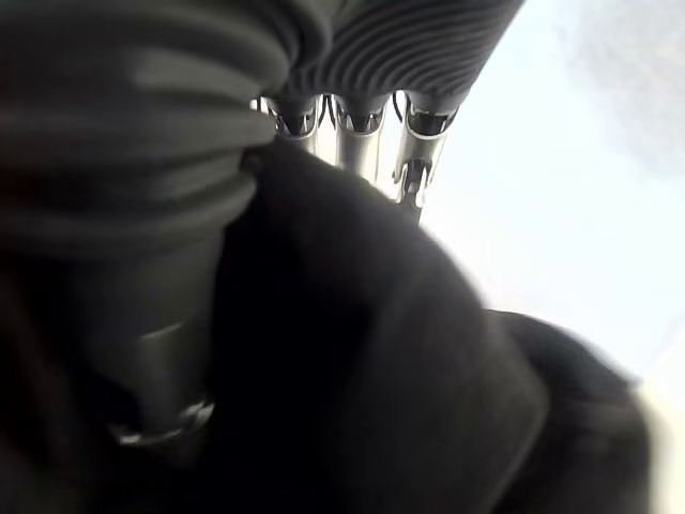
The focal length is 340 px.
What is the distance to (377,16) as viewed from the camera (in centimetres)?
7.9

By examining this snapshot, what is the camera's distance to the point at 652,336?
0.70 meters

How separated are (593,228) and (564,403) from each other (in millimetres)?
731

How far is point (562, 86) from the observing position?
528 mm

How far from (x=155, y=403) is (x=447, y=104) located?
12.8 cm

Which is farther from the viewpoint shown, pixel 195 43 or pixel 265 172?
pixel 265 172

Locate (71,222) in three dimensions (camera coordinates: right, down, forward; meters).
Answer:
(-0.040, -0.008, 0.053)

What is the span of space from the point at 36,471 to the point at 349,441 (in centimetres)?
6.7

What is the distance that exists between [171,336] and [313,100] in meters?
0.11

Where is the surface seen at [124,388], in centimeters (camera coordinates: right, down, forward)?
(-4.1, 2.4, 7.0)

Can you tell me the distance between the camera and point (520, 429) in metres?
0.08

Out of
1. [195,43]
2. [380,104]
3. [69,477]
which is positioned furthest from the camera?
[380,104]

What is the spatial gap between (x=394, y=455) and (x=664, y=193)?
68.8 cm

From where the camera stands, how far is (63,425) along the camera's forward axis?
73 millimetres

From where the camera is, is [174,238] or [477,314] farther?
[477,314]

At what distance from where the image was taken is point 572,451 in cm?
8.1

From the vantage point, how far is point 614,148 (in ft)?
1.73

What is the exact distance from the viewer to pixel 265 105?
0.12m

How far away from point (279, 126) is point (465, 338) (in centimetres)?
11.4

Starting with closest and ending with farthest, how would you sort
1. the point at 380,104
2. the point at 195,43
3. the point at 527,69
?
the point at 195,43 → the point at 380,104 → the point at 527,69

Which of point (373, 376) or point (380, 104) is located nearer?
point (373, 376)

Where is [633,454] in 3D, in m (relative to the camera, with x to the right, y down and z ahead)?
(0.076, 0.045, 0.081)

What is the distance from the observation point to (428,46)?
8.9 centimetres
